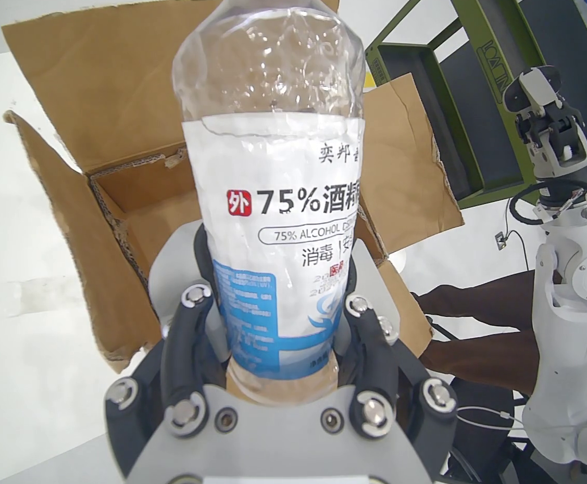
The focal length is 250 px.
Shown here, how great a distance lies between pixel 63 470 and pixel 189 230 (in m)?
0.46

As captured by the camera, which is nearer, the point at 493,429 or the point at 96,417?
the point at 96,417

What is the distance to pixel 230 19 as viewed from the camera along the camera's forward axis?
2.43 inches

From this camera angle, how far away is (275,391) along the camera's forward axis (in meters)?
0.10

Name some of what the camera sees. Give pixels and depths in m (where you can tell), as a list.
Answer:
- box (60, 186)
- bottle (275, 202): 0.076 m

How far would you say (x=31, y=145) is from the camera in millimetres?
121

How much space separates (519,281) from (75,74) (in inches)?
44.73

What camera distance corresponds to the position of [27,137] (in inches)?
4.70

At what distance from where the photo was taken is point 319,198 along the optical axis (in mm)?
78

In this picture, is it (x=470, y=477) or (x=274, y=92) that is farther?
(x=470, y=477)

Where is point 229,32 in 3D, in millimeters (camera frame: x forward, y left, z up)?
(61, 16, 54)

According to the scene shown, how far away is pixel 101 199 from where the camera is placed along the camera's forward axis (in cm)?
23.8

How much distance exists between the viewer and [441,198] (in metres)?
0.37

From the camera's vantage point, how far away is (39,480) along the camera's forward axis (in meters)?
0.27

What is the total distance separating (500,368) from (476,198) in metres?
0.56

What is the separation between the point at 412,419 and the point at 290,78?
0.10 metres

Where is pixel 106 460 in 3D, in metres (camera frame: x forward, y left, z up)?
(0.319, 0.272, -0.320)

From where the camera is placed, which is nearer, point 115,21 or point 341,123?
point 341,123
